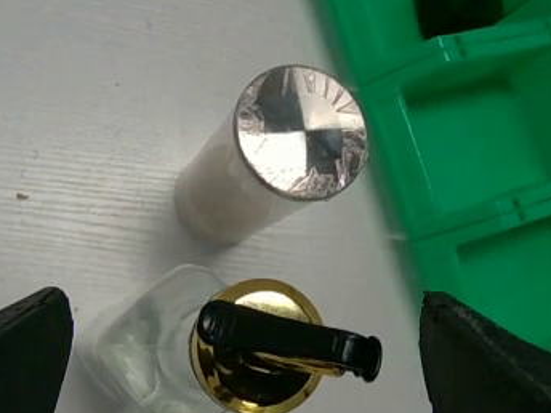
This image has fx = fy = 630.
(1) Quick one: depth of point <44, 120>?
[A] 799 mm [B] 413 mm [C] 1548 mm
Solution: [B]
(2) Need depth of point <76, 261> from the camera.
[A] 141 mm [B] 238 mm [C] 675 mm [D] 401 mm
Solution: [D]
(3) quick q: point <151, 258> under 700 mm from the cam?
[A] No [B] Yes
Solution: [B]
(4) Need the closer of point <170, 146> and point <325, 104> to the camera.
[A] point <170, 146> [B] point <325, 104>
Solution: [B]
(5) I'd like the distance from the camera to point <66, 144>.
[A] 414 mm [B] 813 mm
Solution: [A]
(6) Please tell me the depth of point <152, 213> as seen from the camera.
[A] 425 mm [B] 613 mm
Solution: [A]
